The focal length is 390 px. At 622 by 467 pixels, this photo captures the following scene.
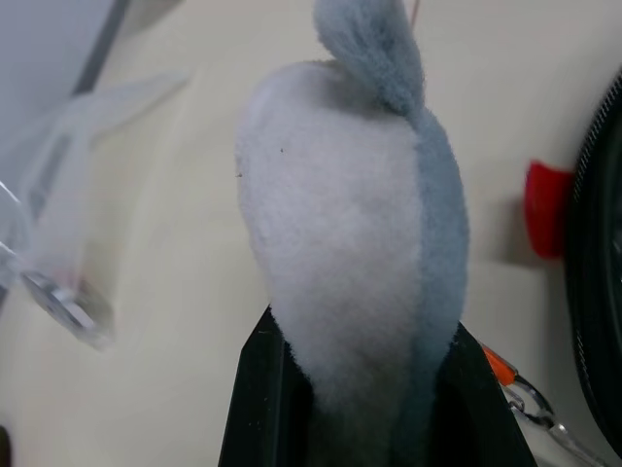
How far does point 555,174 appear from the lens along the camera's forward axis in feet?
0.35

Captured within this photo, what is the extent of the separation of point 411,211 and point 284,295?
0.02 meters

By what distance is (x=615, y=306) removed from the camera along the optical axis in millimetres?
86

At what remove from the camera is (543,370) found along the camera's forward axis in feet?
0.32

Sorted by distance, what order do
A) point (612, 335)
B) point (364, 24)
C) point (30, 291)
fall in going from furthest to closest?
point (30, 291), point (612, 335), point (364, 24)

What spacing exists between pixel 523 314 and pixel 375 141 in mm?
77

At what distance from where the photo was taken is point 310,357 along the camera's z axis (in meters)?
0.06

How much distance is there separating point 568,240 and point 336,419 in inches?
3.17

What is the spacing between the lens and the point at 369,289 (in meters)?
0.06

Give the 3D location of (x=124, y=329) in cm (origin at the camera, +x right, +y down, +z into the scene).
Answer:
(-10.9, 5.5, 22.5)

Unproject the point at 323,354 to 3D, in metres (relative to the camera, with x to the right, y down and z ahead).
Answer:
(0.002, 0.019, 0.060)

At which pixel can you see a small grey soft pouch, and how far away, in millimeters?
[340,215], 59 millimeters

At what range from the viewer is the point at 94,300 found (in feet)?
0.83

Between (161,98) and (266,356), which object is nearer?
(266,356)

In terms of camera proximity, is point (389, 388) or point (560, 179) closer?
point (389, 388)

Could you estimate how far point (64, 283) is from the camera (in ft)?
0.83

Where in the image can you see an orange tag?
(507,380)

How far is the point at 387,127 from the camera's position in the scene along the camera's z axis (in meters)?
0.06

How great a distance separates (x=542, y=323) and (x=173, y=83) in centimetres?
29.4
